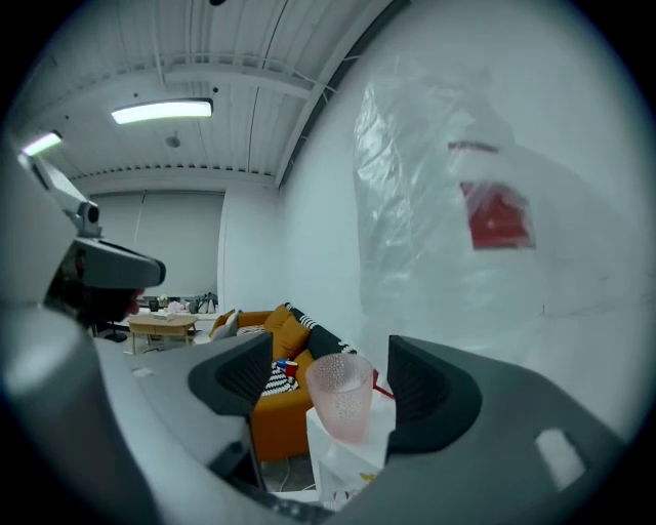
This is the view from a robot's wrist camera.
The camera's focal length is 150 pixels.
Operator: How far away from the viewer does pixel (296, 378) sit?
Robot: 72.3 centimeters
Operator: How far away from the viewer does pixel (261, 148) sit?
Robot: 180.7 centimeters
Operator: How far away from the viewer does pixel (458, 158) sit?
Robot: 10.1 centimeters
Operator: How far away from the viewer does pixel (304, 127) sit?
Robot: 146.2 centimeters
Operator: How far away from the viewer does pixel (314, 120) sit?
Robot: 137.4 centimeters
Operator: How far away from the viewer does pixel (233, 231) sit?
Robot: 223.9 centimeters
